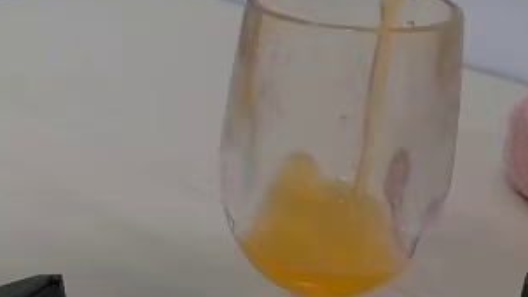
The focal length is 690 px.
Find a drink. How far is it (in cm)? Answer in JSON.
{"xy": [317, 238], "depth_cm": 19.6}
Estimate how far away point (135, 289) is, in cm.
35.4
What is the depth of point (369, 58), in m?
0.171
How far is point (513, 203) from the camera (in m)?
0.456
